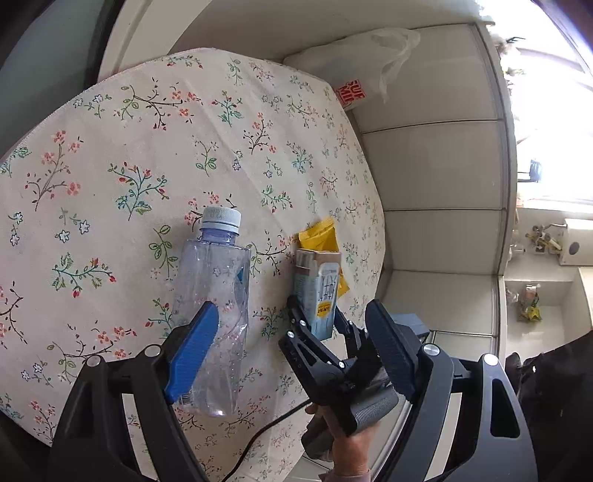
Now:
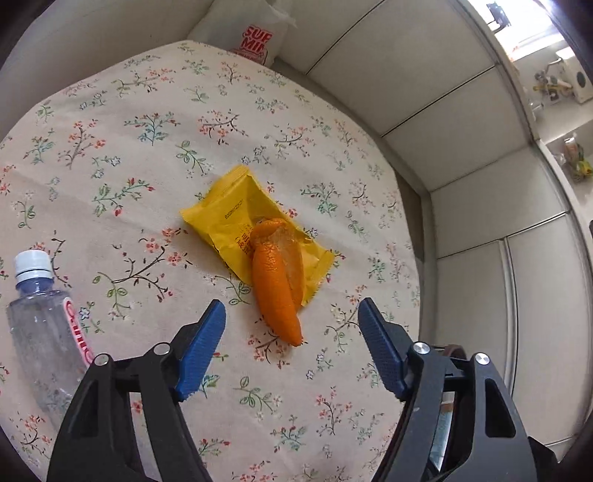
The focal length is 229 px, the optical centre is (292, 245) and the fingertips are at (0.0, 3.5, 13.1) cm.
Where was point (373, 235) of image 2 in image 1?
[360, 286]
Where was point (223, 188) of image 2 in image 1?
[320, 229]
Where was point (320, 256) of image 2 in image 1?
[342, 286]
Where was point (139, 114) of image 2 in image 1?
[296, 142]
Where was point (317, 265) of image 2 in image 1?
[339, 291]
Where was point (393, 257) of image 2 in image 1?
[363, 304]
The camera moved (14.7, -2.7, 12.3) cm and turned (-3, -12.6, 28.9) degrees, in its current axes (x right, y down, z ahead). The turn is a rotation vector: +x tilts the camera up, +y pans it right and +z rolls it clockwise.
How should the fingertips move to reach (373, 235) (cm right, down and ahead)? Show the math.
Same point in image 1: (360, 286)
Lens distortion: too large to triangulate
Estimated depth: about 29.3 cm
Right of the camera: about 10.9 cm
Down from the camera: about -1.3 cm
Offset = (right, down, depth) - fingertips = (10.9, -1.3, 29.3) - (0.0, 3.5, 13.1) = (10.9, -4.8, 16.2) cm
Would the fingertips close on that exact spot? no
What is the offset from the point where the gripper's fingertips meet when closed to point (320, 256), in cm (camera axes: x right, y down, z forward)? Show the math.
Same point in image 1: (342, 286)
Lens distortion: small
Corrected for the turn = (342, 286) rotated by (3, 12.6, -28.9) degrees = (408, 232)
Disparity in x = 408 - 320 = 88 px
Pixels from centre = 408 - 292 = 116 px
Depth = (focal length * move right - pixels from centre * move ahead) / disparity = (229 * 14.7 - 116 * 12.3) / 88 = (3366.3 - 1426.8) / 88 = 1939.5 / 88 = 22.0 cm
Right of the camera = (x - centre x) * depth / focal length = (320 - 292) * 22.0 / 229 = 2.7 cm
Down from the camera = (y - centre y) * depth / focal length = (256 - 245) * 22.0 / 229 = 1.1 cm
Offset = (right, down, depth) - fingertips = (2.7, 1.1, 22.0) - (0.0, 3.5, 13.1) = (2.7, -2.4, 8.9) cm
Would the fingertips close on that exact spot? no
